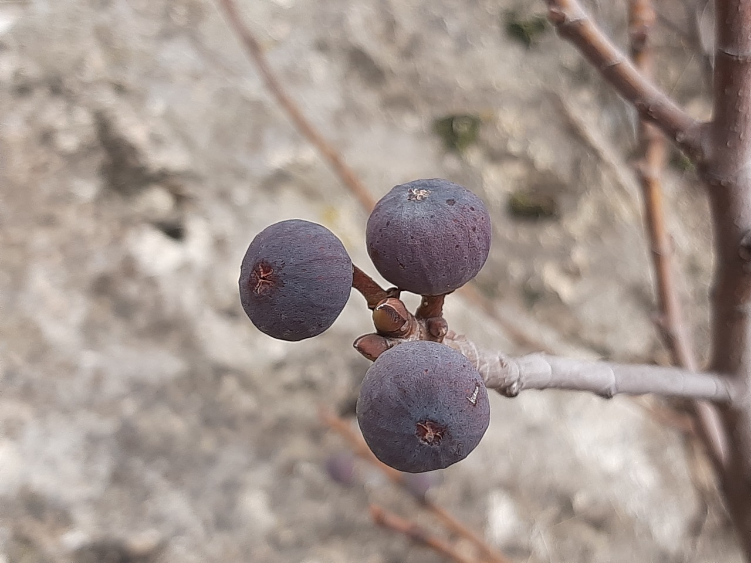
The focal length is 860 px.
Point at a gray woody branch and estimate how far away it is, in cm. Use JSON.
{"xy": [587, 375], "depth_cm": 20.0}
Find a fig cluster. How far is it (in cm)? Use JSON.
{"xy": [415, 260], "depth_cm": 17.6}
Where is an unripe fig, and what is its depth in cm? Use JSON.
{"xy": [423, 406], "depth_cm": 16.6}
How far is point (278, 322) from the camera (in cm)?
17.9
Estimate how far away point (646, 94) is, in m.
0.220
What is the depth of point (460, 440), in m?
0.171
